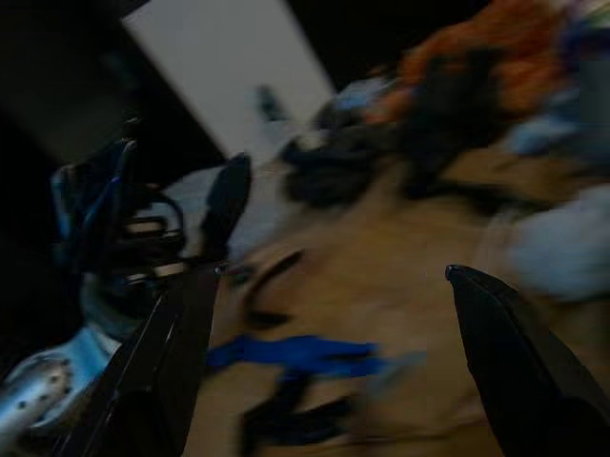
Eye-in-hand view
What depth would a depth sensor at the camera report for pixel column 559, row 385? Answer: Close to 65 millimetres.
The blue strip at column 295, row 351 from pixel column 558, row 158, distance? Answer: 235 millimetres
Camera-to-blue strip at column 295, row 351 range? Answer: I'd say 273 millimetres.
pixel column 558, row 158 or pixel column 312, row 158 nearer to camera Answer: The closer one is pixel column 558, row 158.
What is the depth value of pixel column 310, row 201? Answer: 407 millimetres from the camera.
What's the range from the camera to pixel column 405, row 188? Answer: It's 360 millimetres away.
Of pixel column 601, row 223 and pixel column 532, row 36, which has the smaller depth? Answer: Pixel column 601, row 223 is closest.
